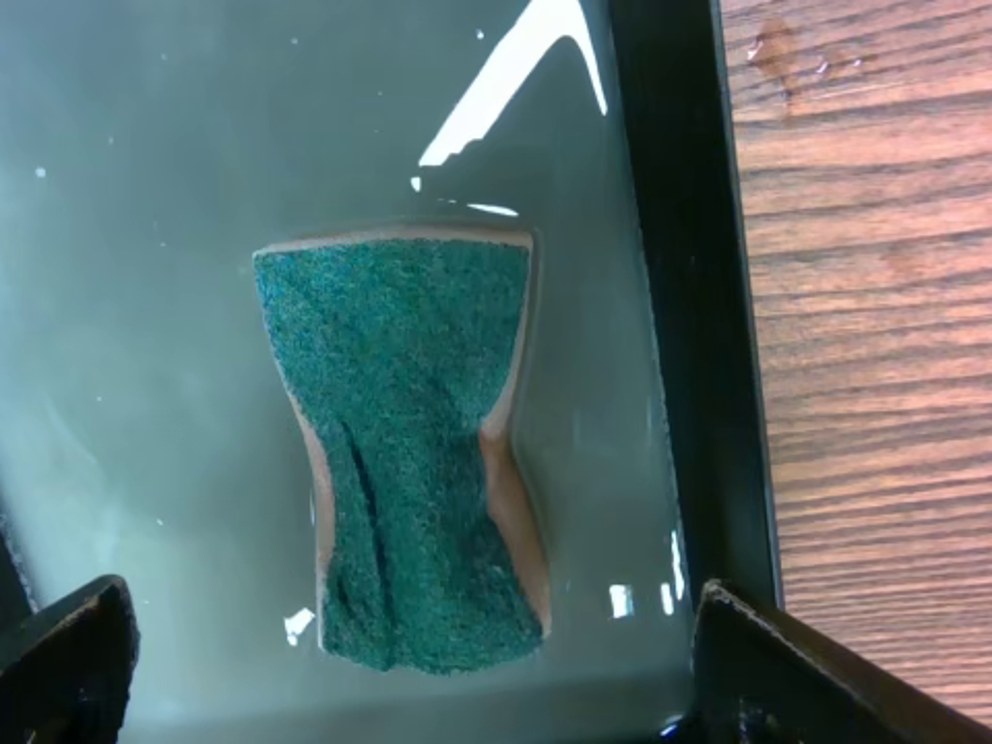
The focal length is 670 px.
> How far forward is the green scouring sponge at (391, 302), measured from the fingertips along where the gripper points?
Approx. 4.7 centimeters.
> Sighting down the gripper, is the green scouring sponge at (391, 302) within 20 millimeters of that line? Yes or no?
No.
